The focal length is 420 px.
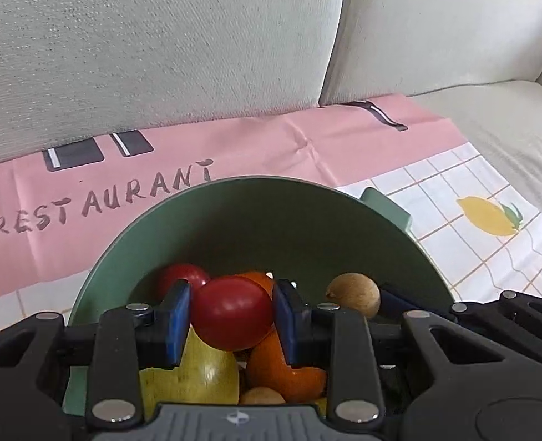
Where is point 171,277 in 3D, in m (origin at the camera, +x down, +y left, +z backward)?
(0.029, 0.050, -0.204)

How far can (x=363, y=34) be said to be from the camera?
16.32 inches

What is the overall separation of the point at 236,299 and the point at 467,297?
0.242m

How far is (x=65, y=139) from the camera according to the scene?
0.969 ft

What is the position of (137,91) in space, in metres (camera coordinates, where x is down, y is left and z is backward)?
(-0.103, 0.106, -0.309)

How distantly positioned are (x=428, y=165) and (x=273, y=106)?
0.554 ft

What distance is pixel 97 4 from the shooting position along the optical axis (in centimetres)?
24.6

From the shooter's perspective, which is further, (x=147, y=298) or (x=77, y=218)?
(x=77, y=218)

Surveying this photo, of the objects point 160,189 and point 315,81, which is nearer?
point 160,189

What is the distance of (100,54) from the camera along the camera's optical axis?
270 mm

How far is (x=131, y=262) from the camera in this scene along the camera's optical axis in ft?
0.601

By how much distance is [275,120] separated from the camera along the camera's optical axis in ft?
1.212

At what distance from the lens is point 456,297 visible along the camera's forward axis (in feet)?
0.995

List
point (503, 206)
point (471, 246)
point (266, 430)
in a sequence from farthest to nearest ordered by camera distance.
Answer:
1. point (503, 206)
2. point (471, 246)
3. point (266, 430)

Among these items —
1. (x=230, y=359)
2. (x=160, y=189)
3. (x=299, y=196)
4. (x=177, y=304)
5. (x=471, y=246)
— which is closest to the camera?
(x=177, y=304)

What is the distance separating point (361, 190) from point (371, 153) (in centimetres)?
5.4

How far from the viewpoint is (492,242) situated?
1.153 feet

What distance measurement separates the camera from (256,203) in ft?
0.703

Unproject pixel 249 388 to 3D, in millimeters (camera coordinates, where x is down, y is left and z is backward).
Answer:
(89, 10, -206)

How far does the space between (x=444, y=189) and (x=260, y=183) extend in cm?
24.7

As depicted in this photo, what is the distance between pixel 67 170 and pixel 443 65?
51.4cm

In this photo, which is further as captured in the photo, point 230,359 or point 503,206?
point 503,206

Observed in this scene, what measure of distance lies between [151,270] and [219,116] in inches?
8.40
